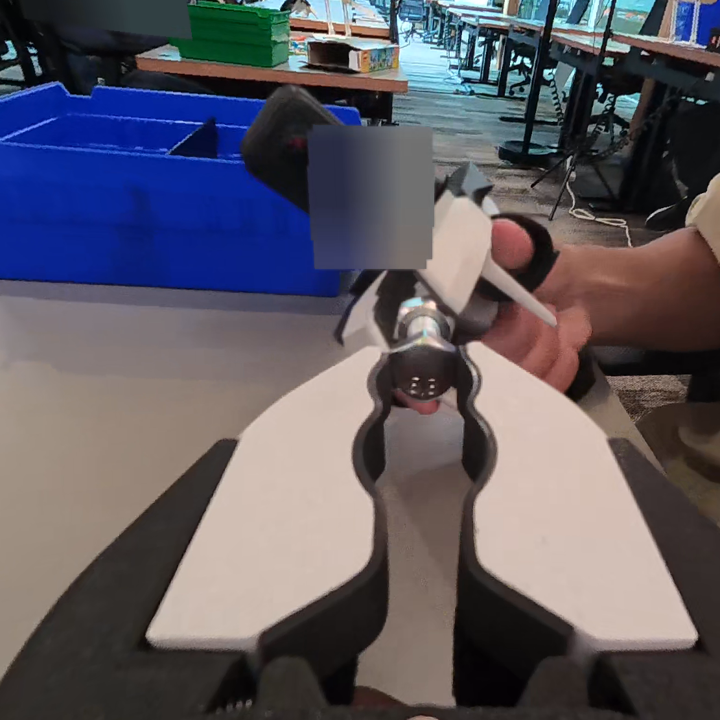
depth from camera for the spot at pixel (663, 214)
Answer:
2552 millimetres
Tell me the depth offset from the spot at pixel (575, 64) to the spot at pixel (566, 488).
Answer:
-2986 millimetres
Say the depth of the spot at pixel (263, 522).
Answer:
79 millimetres
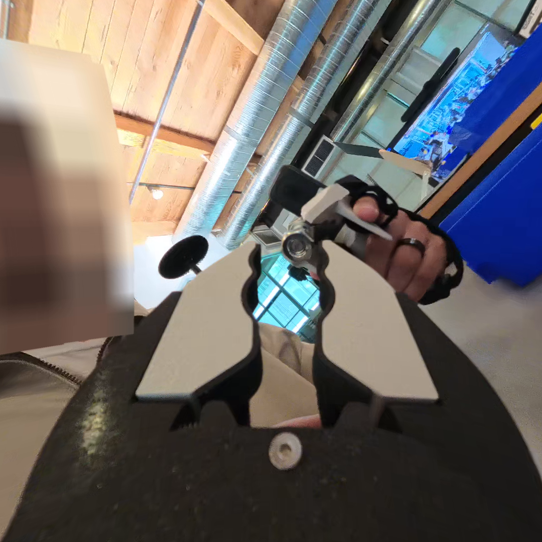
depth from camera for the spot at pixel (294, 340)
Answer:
480 millimetres
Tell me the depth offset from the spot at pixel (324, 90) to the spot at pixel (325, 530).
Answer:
-3109 millimetres
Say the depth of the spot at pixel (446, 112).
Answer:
3136 millimetres
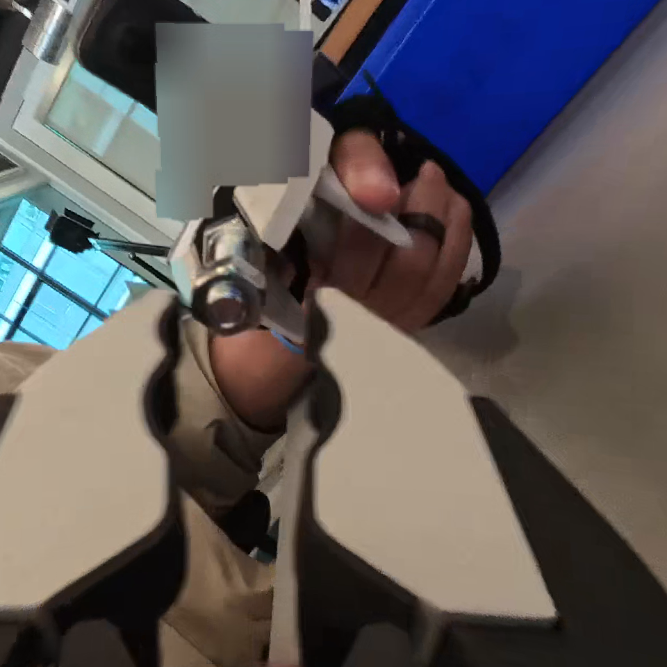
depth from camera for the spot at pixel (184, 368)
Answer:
448 millimetres
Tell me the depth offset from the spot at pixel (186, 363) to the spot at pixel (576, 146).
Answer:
-128 millimetres
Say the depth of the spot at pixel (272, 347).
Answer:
411 millimetres
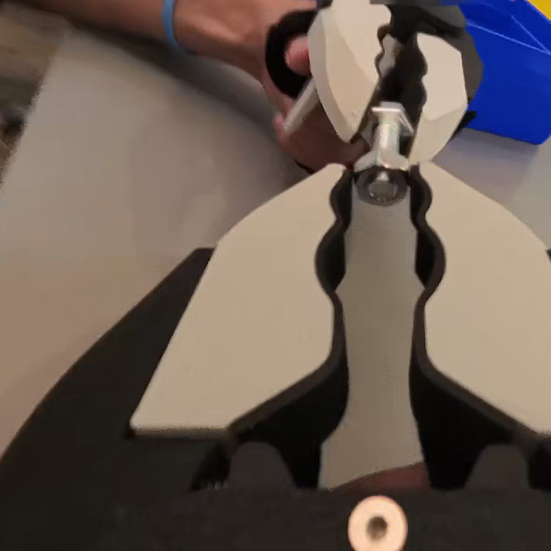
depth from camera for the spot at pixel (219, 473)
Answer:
71 millimetres
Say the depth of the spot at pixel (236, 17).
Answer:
304 millimetres
